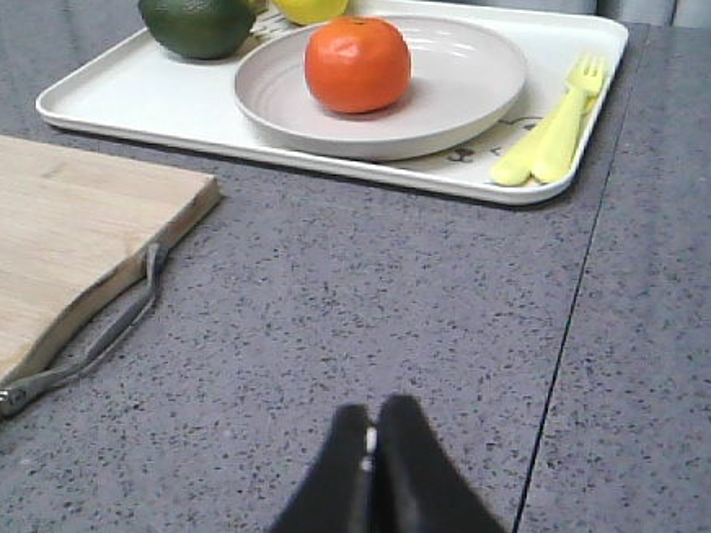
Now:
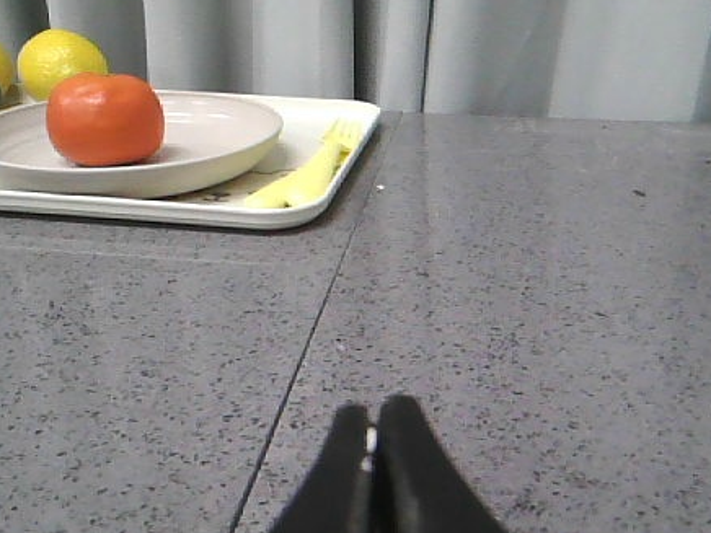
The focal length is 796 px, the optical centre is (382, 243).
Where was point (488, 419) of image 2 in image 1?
out of view
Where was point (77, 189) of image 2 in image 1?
[337, 153]
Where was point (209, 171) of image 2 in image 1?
[457, 135]
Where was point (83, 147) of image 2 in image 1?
[339, 98]
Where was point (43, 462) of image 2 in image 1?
hidden
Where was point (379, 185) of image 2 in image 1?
[625, 141]
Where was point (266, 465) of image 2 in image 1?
[529, 505]
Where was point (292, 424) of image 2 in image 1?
[549, 462]
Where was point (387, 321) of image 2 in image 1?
[636, 341]
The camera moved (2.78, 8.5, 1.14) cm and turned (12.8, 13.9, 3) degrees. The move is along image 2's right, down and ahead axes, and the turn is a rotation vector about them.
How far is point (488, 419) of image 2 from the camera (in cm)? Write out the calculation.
Match in image 1: out of view, so can't triangulate
Estimated depth ~ 27.3 cm
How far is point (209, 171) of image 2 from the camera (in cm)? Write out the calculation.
Match in image 1: (457, 135)
Lens distortion: small
Corrected for the turn = (457, 135) rotated by (-12.8, -13.9, -3) degrees = (261, 316)
Shift in y = 316 - 171 = 145 px
Pixels from centre = 316 - 243 = 73 px
Depth = (focal length * move down - pixels from centre * move ahead) / shift = (796 * 8.5 - 73 * 1.14) / 145 = (6766 - 83.22) / 145 = 6682.78 / 145 = 46.1 cm
